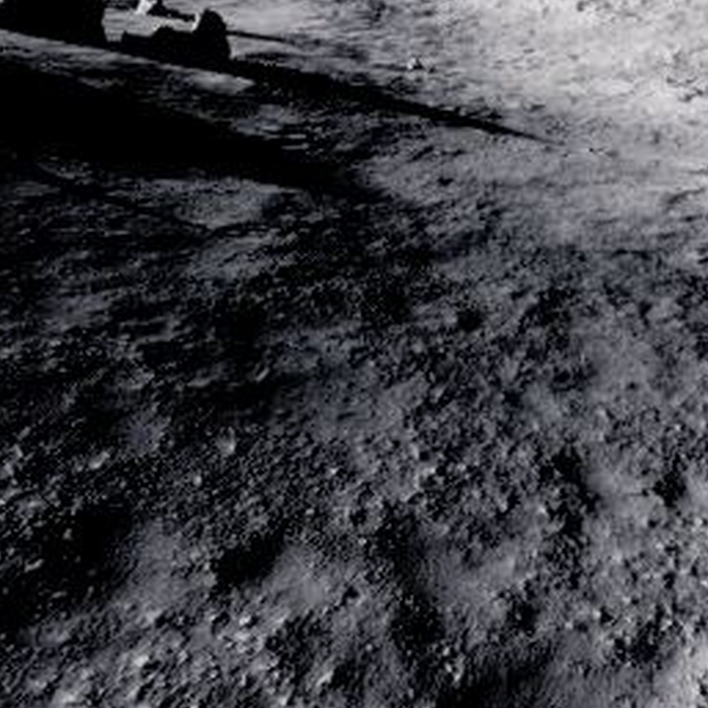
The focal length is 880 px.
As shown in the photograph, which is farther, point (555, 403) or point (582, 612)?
point (555, 403)

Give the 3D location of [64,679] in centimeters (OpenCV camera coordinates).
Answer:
(-147, 167, 575)

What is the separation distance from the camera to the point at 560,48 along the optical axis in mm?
52002

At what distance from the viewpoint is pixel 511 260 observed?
1442cm

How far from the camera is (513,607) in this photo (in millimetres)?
6796

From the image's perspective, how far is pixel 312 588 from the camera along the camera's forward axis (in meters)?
6.73

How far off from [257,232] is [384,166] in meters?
6.02

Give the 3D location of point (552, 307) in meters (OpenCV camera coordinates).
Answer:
(2.90, -0.67, 12.76)

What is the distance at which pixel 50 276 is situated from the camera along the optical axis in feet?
34.9

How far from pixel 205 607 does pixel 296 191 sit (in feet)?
34.4

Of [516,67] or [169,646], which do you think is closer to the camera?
[169,646]

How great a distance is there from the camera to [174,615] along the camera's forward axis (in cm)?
631

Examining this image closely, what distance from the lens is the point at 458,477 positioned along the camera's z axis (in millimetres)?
8336

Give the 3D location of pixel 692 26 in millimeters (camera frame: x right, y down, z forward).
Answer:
(23135, -22346, 54965)

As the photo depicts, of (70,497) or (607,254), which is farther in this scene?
(607,254)

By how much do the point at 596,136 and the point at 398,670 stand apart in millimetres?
22935

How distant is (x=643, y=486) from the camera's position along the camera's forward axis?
8.67 metres

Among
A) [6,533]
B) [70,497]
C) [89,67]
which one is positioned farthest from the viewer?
[89,67]

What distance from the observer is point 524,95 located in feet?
109

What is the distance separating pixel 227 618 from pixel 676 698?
2956 mm

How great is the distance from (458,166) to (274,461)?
13178 mm

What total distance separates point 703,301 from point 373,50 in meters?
34.9

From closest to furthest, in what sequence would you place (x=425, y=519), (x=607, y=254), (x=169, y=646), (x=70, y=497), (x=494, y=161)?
(x=169, y=646), (x=70, y=497), (x=425, y=519), (x=607, y=254), (x=494, y=161)
